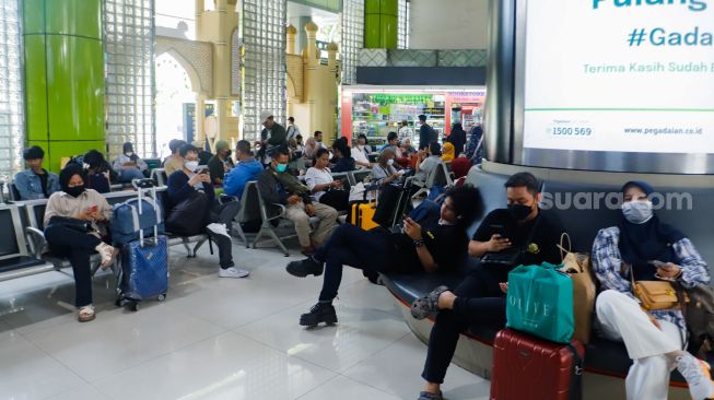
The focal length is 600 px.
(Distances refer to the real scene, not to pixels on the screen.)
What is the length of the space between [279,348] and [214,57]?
15340mm

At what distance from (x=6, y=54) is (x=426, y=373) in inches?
351

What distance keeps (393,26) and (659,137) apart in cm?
1851

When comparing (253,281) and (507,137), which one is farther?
(253,281)

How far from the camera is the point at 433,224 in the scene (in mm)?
4395

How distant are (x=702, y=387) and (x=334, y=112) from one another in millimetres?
20012

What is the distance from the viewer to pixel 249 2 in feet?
49.6

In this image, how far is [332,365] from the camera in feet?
12.4

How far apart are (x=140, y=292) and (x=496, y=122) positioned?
9.96 ft

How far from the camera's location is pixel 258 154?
1123 cm

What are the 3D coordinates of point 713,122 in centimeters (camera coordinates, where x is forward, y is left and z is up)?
(359, -212, 46)

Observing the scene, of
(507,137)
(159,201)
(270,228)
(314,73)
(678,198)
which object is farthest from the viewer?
(314,73)

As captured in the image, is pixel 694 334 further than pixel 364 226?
No

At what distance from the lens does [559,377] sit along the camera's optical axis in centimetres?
268

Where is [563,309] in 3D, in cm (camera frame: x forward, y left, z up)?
(267, -91, -49)

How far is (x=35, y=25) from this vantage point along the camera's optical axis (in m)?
9.07

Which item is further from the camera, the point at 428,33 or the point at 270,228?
the point at 428,33

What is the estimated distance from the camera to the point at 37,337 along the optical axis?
4188 mm

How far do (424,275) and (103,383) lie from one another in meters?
2.11

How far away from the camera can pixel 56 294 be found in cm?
514

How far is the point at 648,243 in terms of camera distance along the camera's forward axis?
10.6 ft

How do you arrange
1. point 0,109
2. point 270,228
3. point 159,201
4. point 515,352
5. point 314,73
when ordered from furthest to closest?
point 314,73 > point 0,109 > point 270,228 > point 159,201 > point 515,352

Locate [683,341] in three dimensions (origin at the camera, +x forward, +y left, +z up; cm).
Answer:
(294, -159, -69)
